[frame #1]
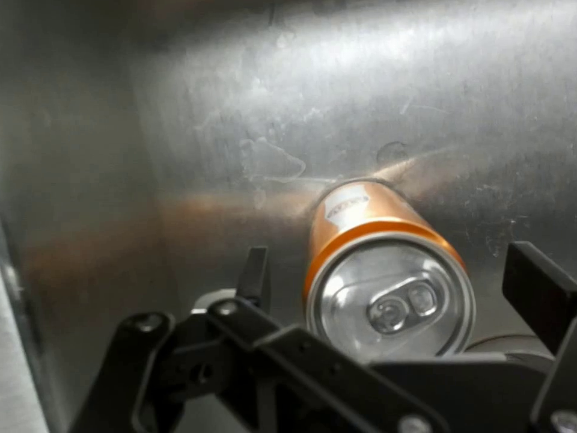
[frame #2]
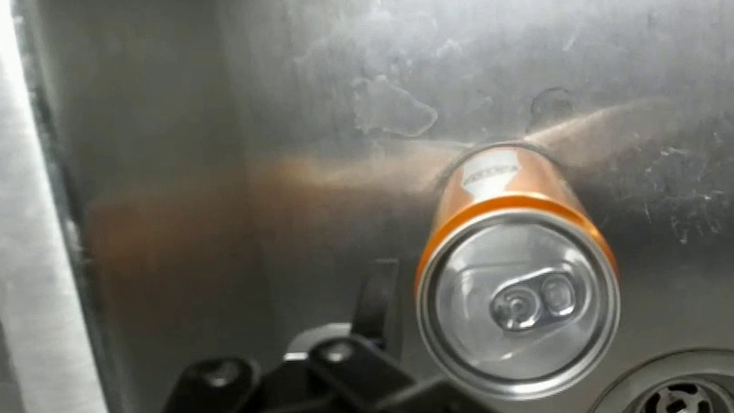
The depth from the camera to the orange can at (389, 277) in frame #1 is 15.8 centimetres.
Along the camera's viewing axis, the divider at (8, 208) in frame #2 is 16.4 centimetres out.
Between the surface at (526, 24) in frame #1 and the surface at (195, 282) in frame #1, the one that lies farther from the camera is the surface at (195, 282) in frame #1.
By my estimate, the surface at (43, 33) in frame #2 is 16.2 centimetres from the camera.
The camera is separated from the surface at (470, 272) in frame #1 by 24.4 centimetres.
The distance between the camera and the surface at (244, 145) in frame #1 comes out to 24.0 centimetres.
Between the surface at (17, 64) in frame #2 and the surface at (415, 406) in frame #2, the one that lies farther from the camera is the surface at (17, 64) in frame #2.
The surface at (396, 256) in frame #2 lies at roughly 28.6 centimetres from the camera.
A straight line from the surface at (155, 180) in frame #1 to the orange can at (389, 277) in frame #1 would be 14.7 centimetres long.
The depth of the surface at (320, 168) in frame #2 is 28.5 centimetres.
